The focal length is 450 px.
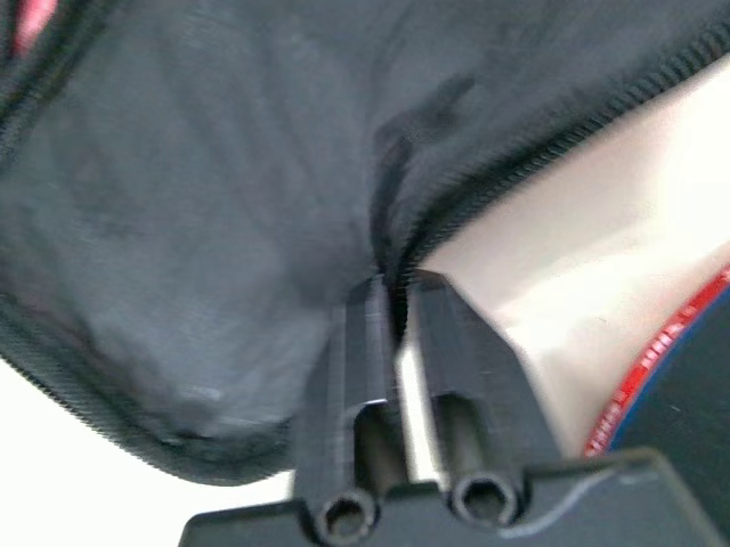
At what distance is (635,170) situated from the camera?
109mm

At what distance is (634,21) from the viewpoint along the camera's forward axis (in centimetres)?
9.5

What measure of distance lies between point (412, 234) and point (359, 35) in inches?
2.00

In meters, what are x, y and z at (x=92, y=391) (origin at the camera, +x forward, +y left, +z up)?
(0.125, 0.074, -0.033)

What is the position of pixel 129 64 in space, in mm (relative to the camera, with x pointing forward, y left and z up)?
(115, 59, 54)

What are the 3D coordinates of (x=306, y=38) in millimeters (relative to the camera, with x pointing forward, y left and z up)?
(107, 13, 57)

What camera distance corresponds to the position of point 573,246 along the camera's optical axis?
0.111 metres

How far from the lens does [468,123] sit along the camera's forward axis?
101 mm

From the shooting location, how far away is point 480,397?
62mm

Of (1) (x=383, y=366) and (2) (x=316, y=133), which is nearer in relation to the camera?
(1) (x=383, y=366)

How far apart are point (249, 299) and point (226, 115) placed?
0.048 metres

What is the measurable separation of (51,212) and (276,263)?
70 millimetres

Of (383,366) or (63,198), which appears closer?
(383,366)

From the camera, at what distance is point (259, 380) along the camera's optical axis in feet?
0.399

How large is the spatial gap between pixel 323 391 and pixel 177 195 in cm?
7.9

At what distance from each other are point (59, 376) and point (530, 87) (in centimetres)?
14.3

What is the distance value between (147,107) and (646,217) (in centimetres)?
12.9

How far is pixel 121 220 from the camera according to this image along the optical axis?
0.125 m

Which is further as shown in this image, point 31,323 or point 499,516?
point 31,323

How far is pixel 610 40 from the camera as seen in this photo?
95 millimetres

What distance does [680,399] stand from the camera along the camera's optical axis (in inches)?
4.24
